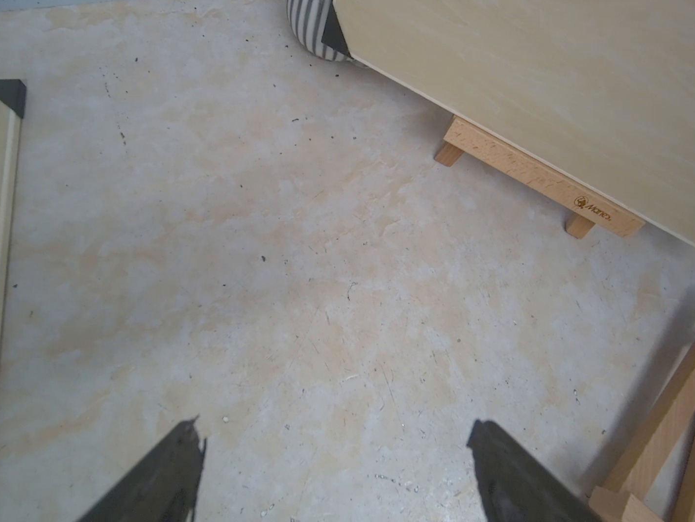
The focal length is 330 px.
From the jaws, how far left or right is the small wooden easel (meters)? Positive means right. +0.179
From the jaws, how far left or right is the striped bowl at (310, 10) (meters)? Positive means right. -0.015
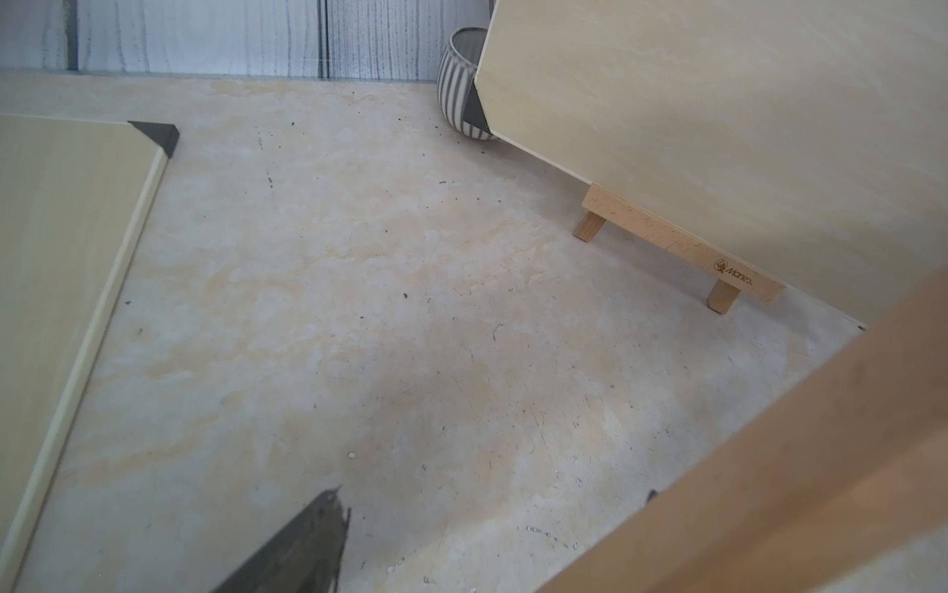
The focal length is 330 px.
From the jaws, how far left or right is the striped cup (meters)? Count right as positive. -0.027
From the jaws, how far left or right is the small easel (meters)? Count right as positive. +0.179
